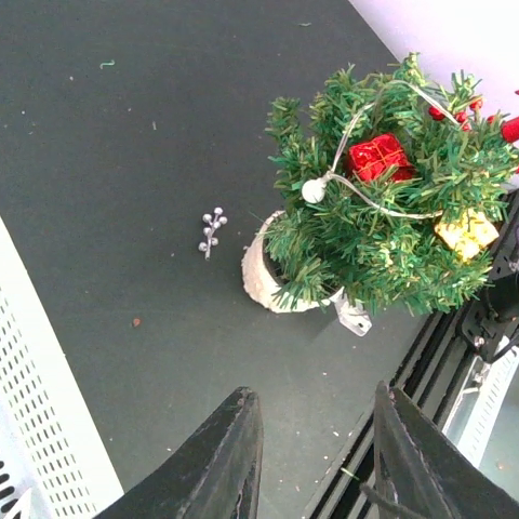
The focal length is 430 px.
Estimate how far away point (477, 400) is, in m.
0.568
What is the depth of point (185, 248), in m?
0.429
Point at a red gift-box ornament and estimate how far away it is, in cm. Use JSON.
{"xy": [371, 159], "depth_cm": 27.7}
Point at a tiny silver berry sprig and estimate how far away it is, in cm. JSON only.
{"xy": [214, 222], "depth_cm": 44.8}
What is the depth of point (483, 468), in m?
0.534
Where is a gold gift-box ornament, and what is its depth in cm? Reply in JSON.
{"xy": [466, 237], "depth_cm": 28.7}
